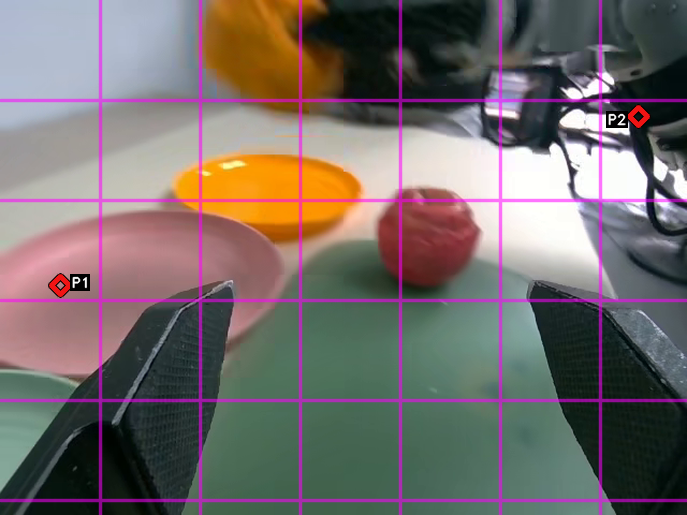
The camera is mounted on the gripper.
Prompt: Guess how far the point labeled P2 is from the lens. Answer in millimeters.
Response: 282

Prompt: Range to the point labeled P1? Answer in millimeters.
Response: 295

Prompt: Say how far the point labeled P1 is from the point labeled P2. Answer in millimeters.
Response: 414

